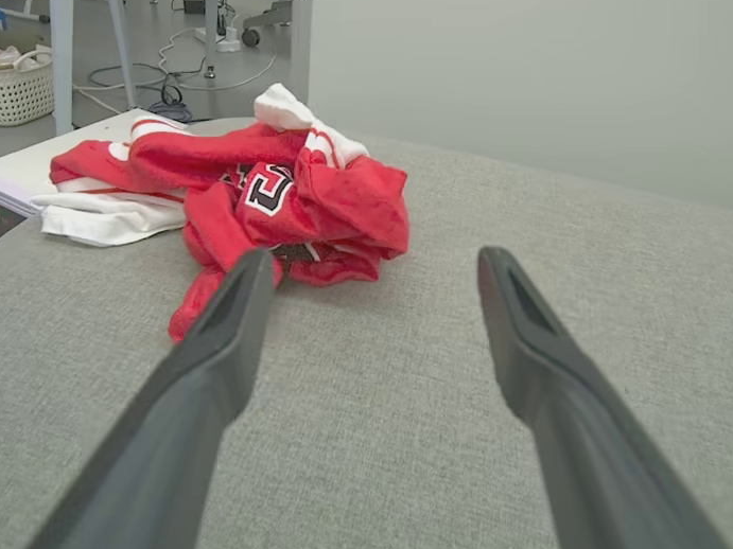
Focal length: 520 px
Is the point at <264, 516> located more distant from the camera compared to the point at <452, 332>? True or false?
False.
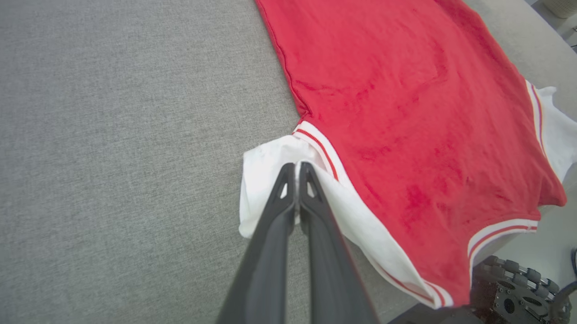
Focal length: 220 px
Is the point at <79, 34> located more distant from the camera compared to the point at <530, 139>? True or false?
False.
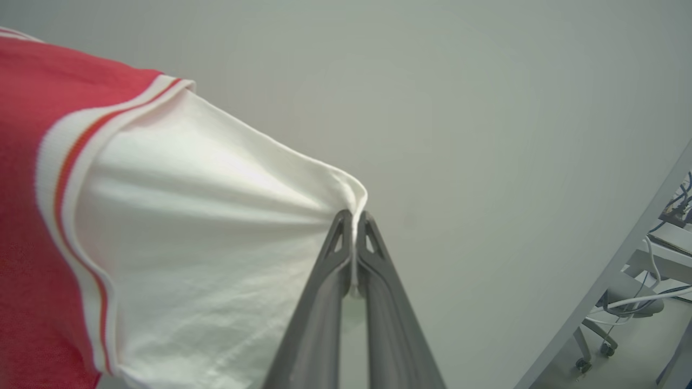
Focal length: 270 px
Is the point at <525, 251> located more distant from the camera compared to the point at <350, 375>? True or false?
False.
